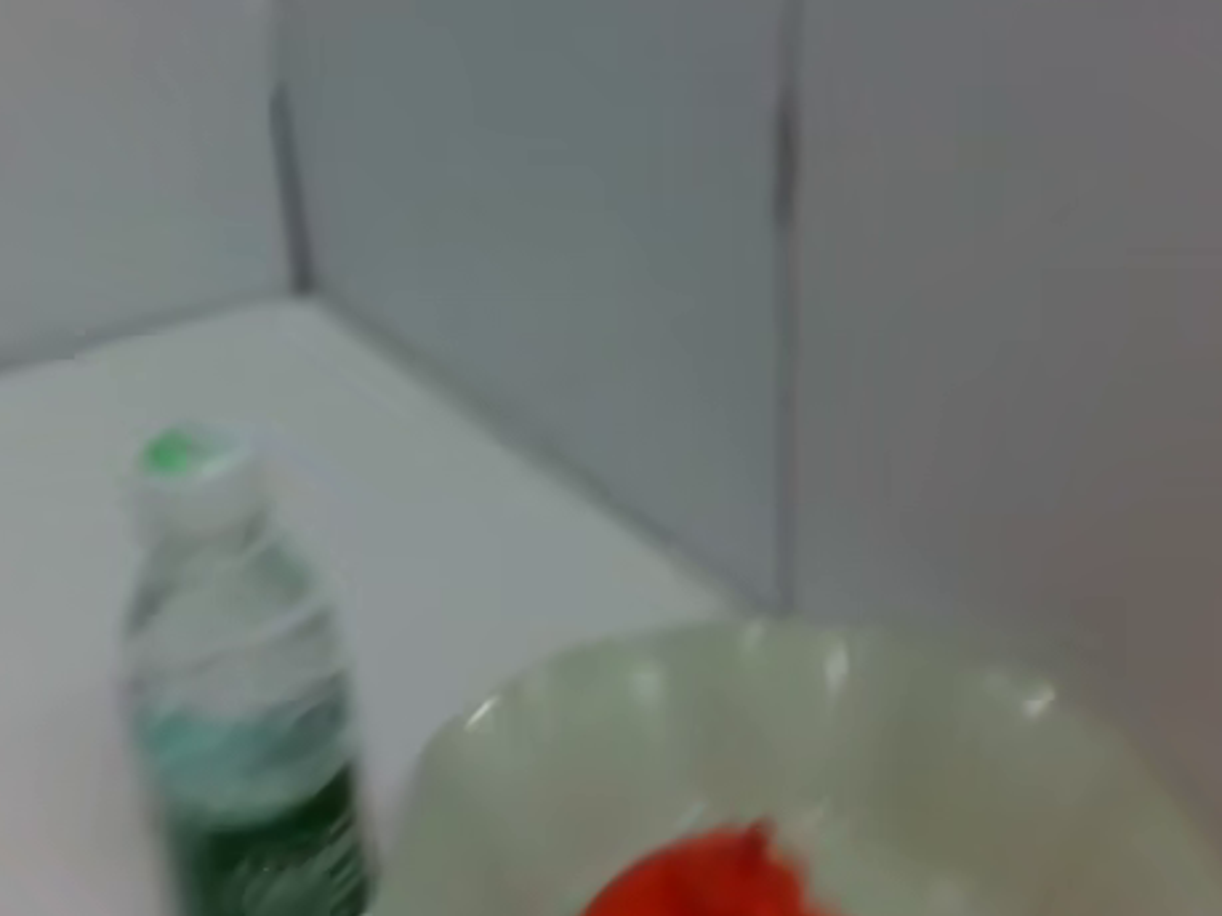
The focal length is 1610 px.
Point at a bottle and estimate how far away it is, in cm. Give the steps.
Pixel: (240, 704)
Opposite edges: (127, 705), (349, 679)
Size in the image = sqrt((349 - 127)^2 + (705 - 679)^2) = 224 px
Actual size ≈ 5.8 cm
Distance = focal length * actual size / size in the image = 1610 * 5.8 / 224 = 41.7 cm
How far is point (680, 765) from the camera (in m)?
0.507
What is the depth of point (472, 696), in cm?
57.8
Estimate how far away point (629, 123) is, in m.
0.591
